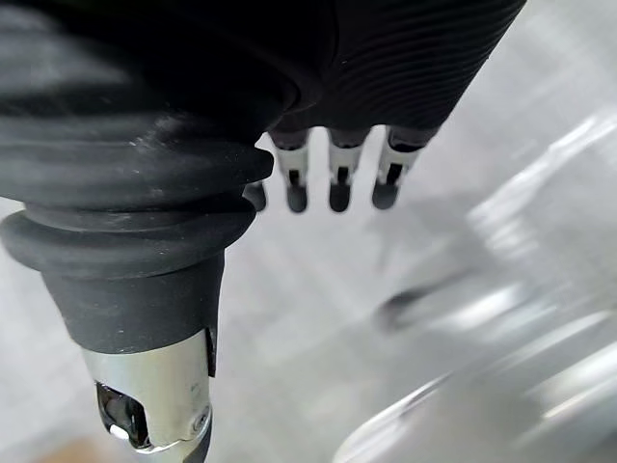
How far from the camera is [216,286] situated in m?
0.082

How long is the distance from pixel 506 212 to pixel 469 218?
2.58 inches

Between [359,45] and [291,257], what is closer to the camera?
[359,45]

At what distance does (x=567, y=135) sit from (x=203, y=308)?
0.702m

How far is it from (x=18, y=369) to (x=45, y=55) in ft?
3.376

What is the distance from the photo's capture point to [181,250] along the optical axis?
6.2 centimetres

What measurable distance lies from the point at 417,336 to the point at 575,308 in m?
0.273

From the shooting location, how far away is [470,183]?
539 millimetres

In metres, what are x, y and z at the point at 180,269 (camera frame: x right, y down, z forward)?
(-0.029, 0.006, 0.068)

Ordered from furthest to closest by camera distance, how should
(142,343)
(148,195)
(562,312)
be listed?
(562,312), (142,343), (148,195)

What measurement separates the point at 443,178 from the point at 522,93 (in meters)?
0.214

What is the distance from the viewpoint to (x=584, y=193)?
506mm

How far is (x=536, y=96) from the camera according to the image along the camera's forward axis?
52.7 cm

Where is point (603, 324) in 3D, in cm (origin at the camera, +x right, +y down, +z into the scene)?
(52.4, 13.7, 49.1)

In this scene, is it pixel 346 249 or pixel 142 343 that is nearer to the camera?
pixel 142 343

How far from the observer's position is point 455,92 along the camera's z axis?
8.7 cm

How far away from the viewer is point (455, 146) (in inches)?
21.51

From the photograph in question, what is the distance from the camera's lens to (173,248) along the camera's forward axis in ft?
0.201

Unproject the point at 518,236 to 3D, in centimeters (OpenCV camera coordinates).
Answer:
(39.2, -1.6, 52.3)

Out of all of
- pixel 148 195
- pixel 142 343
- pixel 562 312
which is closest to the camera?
pixel 148 195

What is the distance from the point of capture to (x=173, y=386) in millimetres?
83

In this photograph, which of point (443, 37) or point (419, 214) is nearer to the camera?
point (443, 37)

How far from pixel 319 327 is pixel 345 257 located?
14.8 centimetres
